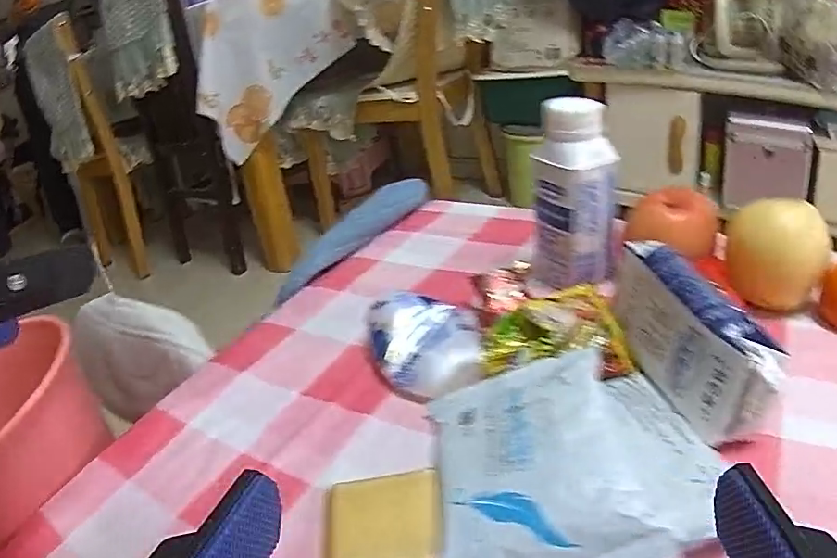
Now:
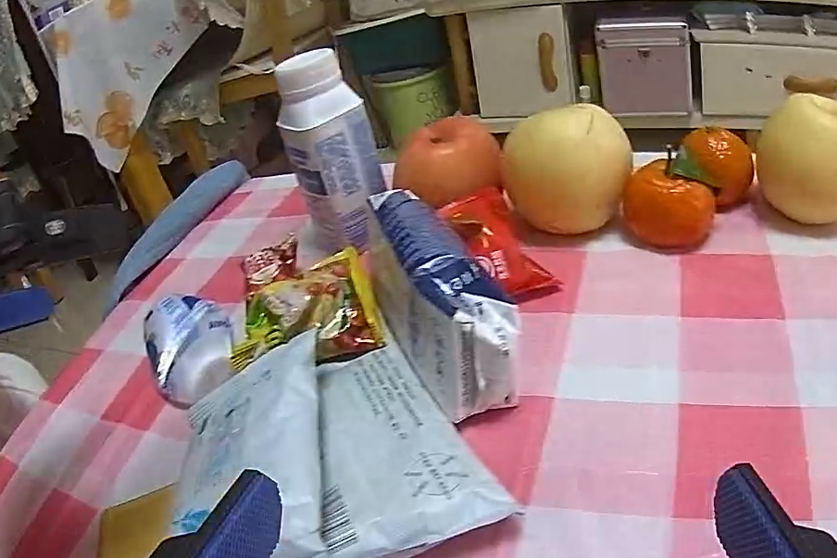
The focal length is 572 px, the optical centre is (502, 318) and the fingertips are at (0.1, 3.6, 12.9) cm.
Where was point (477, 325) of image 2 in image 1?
[762, 366]
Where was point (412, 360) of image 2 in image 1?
[666, 390]
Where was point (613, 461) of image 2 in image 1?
[831, 490]
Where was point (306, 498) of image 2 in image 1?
[637, 488]
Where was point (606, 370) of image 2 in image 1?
[817, 421]
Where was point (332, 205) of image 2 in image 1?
[572, 242]
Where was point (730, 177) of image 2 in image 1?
out of view
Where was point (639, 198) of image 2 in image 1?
out of view
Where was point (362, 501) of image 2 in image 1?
[660, 499]
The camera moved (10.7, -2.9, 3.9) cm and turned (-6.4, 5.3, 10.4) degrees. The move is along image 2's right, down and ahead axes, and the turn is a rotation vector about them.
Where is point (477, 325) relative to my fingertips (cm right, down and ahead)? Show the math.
In image 1: (762, 366)
Lens distortion: too large to triangulate
Estimated depth ≈ 21.8 cm
Right of the camera = (x - centre x) * depth / focal length = (477 - 502) * 21.8 / 572 = -1.0 cm
Down from the camera = (y - centre y) * depth / focal length = (325 - 318) * 21.8 / 572 = 0.3 cm
From the fingertips = (right, down, depth) - fingertips = (-1.0, 0.3, 21.8) - (0.1, 3.6, 12.9) = (-1.1, -3.3, 8.9) cm
Would the fingertips close on that exact spot? no
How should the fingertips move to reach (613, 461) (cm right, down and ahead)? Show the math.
In image 1: (831, 490)
Lens distortion: too large to triangulate
Estimated depth ≈ 22.3 cm
Right of the camera ≈ 4.5 cm
Down from the camera ≈ 5.7 cm
From the fingertips = (right, down, depth) - fingertips = (4.5, 5.7, 22.3) - (0.1, 3.6, 12.9) = (4.4, 2.1, 9.4) cm
Would the fingertips close on that exact spot? no
